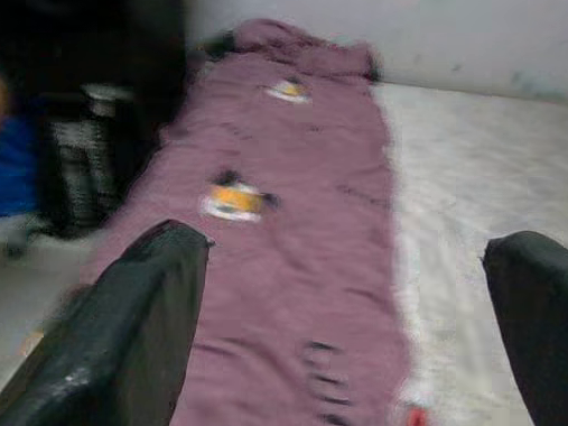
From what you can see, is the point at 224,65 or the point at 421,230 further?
the point at 224,65

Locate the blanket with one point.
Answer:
[291,218]

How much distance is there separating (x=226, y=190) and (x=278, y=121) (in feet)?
0.927

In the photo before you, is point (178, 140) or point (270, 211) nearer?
point (270, 211)

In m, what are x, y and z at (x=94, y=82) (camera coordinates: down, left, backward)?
(-0.311, 0.451, -1.128)

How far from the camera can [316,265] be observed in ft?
2.106

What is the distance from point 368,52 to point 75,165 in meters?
0.837

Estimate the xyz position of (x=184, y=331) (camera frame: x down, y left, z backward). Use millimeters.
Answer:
(23, 19, -89)

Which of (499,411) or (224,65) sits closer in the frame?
(499,411)

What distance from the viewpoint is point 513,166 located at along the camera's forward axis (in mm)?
980

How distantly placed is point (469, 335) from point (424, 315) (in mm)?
63

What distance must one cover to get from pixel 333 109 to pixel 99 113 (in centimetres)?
58.9

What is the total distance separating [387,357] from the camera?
1.605ft

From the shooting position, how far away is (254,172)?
2.784 feet

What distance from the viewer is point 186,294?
0.089 metres

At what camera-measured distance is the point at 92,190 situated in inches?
49.88

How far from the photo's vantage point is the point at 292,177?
83.9cm

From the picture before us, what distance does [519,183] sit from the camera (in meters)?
0.918

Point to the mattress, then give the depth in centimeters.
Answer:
[514,209], 83.6 centimeters
